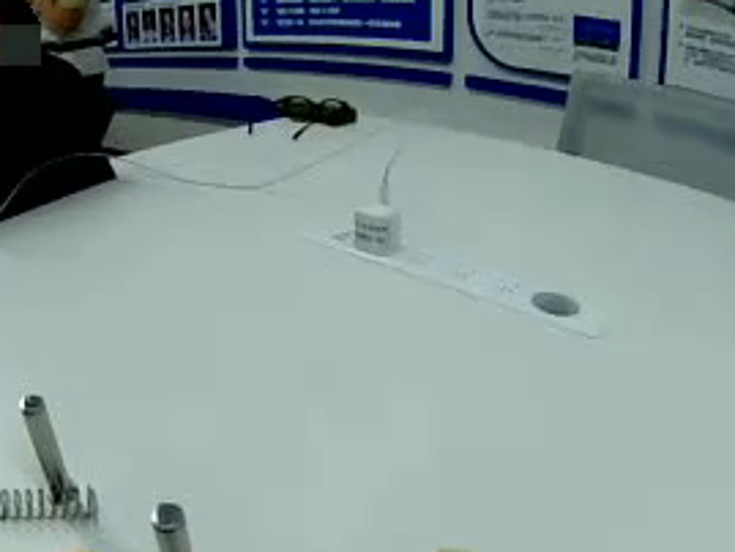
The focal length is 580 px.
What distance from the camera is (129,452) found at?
271mm

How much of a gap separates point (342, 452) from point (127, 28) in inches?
150.27

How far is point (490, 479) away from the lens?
0.902ft

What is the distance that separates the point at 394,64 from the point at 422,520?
238.1 cm

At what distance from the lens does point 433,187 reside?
28.49 inches

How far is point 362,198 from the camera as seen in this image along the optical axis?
0.671 m

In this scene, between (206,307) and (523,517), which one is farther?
(206,307)

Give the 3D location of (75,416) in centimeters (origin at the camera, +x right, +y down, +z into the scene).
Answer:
(-16.5, 8.1, 29.1)

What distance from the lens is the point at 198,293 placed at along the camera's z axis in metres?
0.435

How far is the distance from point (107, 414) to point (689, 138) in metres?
1.003

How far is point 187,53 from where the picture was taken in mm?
3100

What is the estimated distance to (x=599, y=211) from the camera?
0.686 meters

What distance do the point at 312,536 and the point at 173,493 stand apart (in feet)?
0.234

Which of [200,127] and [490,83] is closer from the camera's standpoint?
[490,83]

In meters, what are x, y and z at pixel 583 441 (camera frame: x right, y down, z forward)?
(0.126, 0.092, 0.303)

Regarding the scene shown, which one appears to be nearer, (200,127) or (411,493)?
(411,493)

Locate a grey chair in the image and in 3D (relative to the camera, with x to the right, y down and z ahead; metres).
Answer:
[668, 138], at (0.552, -0.246, 0.919)

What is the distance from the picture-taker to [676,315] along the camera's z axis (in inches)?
17.55
